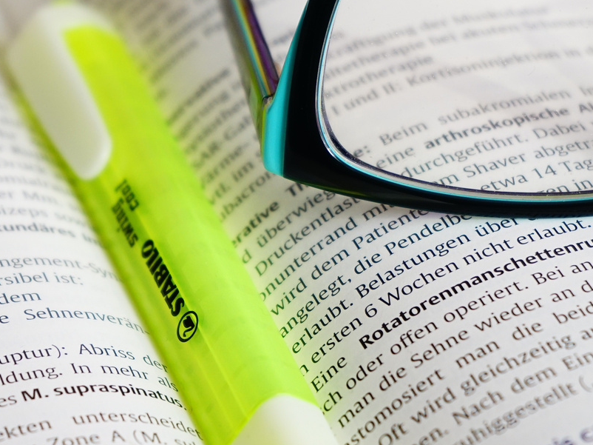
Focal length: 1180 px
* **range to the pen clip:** 17.3 cm
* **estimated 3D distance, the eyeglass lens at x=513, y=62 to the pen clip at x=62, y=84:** 6.5 cm
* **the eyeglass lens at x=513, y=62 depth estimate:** 16.3 cm
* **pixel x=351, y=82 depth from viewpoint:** 16.1 cm
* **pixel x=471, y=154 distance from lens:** 15.3 cm
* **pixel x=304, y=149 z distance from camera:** 15.1 cm
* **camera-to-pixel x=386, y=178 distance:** 15.0 cm
